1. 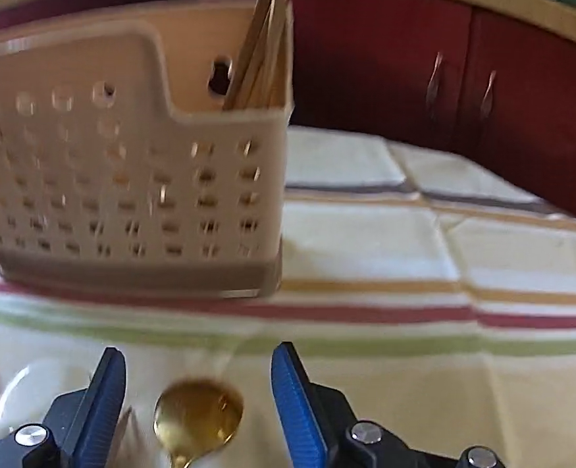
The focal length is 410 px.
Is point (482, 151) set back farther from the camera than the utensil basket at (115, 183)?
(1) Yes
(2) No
1
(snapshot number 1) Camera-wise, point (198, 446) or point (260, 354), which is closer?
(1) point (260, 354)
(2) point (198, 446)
2
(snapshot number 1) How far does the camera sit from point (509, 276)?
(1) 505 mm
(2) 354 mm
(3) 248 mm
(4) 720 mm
3
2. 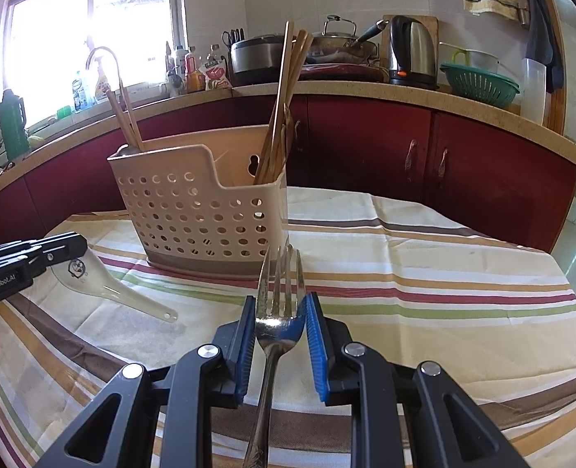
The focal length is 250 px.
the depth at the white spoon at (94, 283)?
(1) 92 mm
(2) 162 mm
2
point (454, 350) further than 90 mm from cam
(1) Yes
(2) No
1
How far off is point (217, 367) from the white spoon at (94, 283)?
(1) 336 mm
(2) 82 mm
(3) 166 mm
3
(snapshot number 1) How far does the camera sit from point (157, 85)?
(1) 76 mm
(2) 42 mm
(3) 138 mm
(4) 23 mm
3
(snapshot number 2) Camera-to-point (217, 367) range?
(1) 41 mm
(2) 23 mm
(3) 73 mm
3
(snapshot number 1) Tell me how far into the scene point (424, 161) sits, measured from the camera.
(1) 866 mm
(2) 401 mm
2
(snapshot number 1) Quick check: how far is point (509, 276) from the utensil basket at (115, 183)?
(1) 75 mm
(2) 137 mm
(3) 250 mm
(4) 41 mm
3
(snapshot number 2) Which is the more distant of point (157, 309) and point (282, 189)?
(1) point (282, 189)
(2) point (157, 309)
1
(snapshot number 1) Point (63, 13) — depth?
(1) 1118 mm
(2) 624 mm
2
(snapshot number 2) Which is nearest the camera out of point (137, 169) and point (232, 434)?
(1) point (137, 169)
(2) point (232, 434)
2
